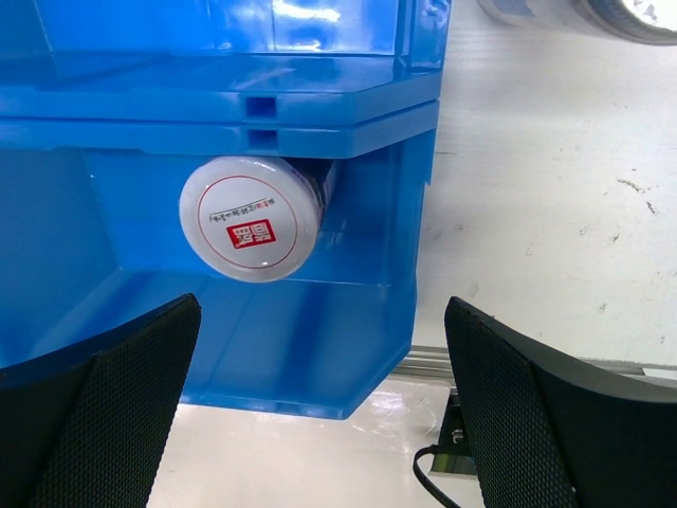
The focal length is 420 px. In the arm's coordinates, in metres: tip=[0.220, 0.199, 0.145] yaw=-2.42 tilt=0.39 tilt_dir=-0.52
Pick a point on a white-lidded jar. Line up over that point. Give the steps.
White-lidded jar: at (250, 211)
Where the gripper would land: (357, 183)
Error right in the image ≈ -0.037 m
Error up in the image ≈ 0.019 m, ignoring height (the point only appears below the landing spot because of the viewpoint)
Image right, in the arm's axes = (cos(yaw), sin(yaw)) = (cos(-2.42), sin(-2.42)) = (-0.751, -0.661)
Image up, in the arm's axes = (-sin(yaw), cos(yaw)) = (0.661, -0.751)
Move = error right × image right + error up × image up = -0.037 × (-0.751, -0.661) + 0.019 × (0.661, -0.751) = (0.040, 0.010) m
Target = tip + move = (0.220, 0.199) + (0.040, 0.010) = (0.260, 0.209) m
Distance to move = √(0.040² + 0.010²) = 0.041 m
Lined up to begin with (within 0.02 m)? 0.041 ≥ 0.02, so no
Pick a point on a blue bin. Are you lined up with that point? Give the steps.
Blue bin: at (125, 92)
Where the gripper would land: (357, 183)
Error right in the image ≈ -0.074 m
Error up in the image ≈ 0.068 m
Image right, in the arm's axes = (cos(yaw), sin(yaw)) = (cos(-2.42), sin(-2.42)) = (-0.751, -0.661)
Image up, in the arm's axes = (-sin(yaw), cos(yaw)) = (0.661, -0.751)
Move = error right × image right + error up × image up = -0.074 × (-0.751, -0.661) + 0.068 × (0.661, -0.751) = (0.101, -0.002) m
Target = tip + move = (0.220, 0.199) + (0.101, -0.002) = (0.321, 0.197) m
Distance to move = √(0.101² + (-0.002)²) = 0.101 m
Lined up (within 0.02 m)? 0.101 ≥ 0.02, so no
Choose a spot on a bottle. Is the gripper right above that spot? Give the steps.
Bottle: at (647, 21)
Where the gripper would land: (357, 183)
Error right in the image ≈ 0.073 m
Error up in the image ≈ 0.089 m
Image right, in the arm's axes = (cos(yaw), sin(yaw)) = (cos(-2.42), sin(-2.42)) = (-0.751, -0.661)
Image up, in the arm's axes = (-sin(yaw), cos(yaw)) = (0.661, -0.751)
Move = error right × image right + error up × image up = 0.073 × (-0.751, -0.661) + 0.089 × (0.661, -0.751) = (0.004, -0.115) m
Target = tip + move = (0.220, 0.199) + (0.004, -0.115) = (0.224, 0.084) m
Distance to move = √(0.004² + (-0.115)²) = 0.115 m
Lined up (within 0.02 m)? 0.115 ≥ 0.02, so no
